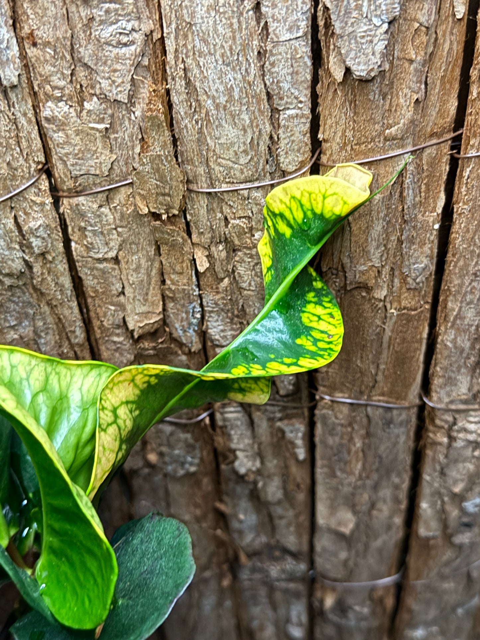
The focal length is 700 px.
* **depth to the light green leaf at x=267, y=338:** 12.6 in
